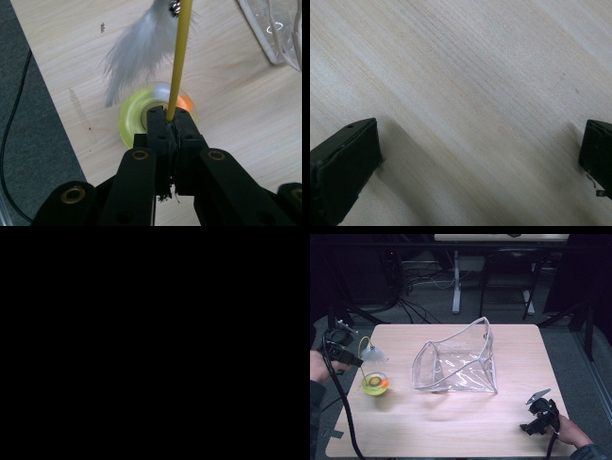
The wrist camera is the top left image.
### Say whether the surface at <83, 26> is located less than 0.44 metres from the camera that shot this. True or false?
True.

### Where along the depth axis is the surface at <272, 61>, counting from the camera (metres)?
The camera is 0.300 metres from the surface at <272, 61>.

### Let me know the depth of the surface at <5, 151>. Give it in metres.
I'd estimate 0.951 metres.

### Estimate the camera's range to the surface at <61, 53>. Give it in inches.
It's roughly 12.0 inches from the lens.

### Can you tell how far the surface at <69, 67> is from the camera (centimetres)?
Its depth is about 30.4 centimetres.

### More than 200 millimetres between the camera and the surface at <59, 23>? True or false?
True.

